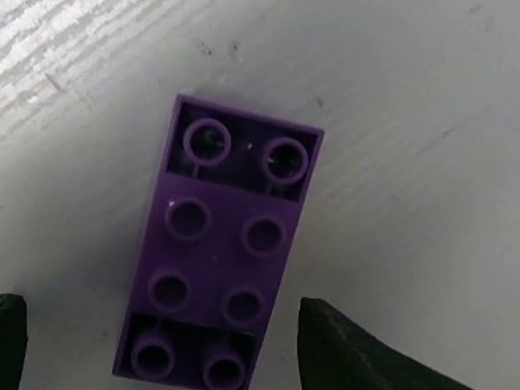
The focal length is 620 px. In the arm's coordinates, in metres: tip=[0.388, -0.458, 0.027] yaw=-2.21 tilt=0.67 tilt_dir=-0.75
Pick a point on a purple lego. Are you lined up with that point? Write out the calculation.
Purple lego: at (223, 247)
Spot straight below the gripper: (158, 310)
Offset right in the image: about 0.013 m
Offset up in the image: about 0.019 m
Image right, in the arm's axes = (cos(yaw), sin(yaw)) = (cos(-2.21), sin(-2.21)) = (-0.597, -0.803)
Image up, in the arm's axes = (-sin(yaw), cos(yaw)) = (0.803, -0.597)
Move = offset right * image right + offset up * image up = 0.013 * (-0.597, -0.803) + 0.019 * (0.803, -0.597) = (0.007, -0.022) m
Goal = tip + move = (0.388, -0.458) + (0.007, -0.022) = (0.395, -0.480) m
Length of the move = sqrt(0.007^2 + (-0.022)^2) = 0.023 m
Lined up (within 0.02 m)? 0.023 >= 0.02, so no
